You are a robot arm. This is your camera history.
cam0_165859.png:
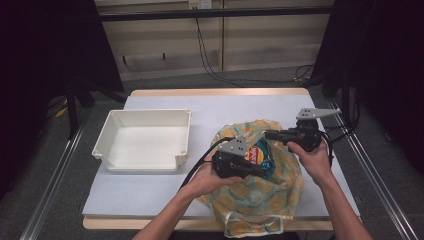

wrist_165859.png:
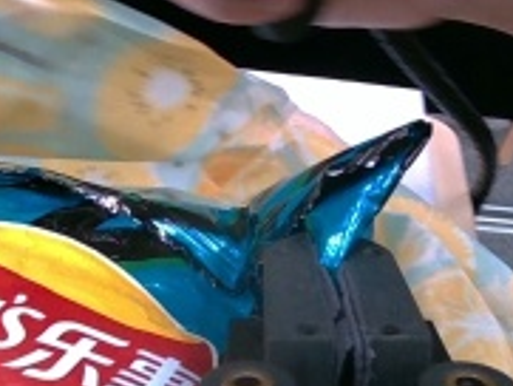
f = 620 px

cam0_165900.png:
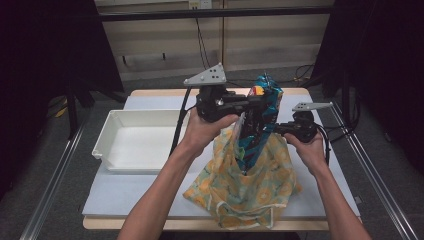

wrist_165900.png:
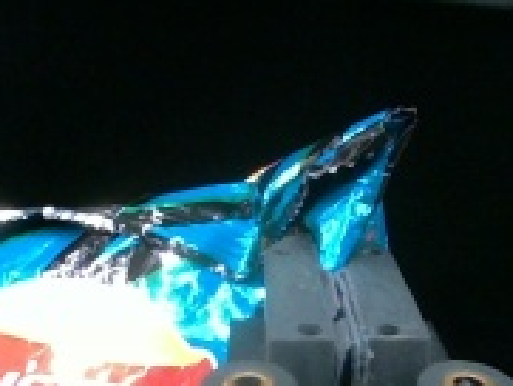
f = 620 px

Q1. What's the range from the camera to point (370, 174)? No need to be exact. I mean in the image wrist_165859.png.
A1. 12 centimeters

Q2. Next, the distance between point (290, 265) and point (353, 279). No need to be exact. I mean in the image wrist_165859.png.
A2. 1 centimeter

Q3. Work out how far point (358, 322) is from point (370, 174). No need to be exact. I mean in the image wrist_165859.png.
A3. 4 centimeters

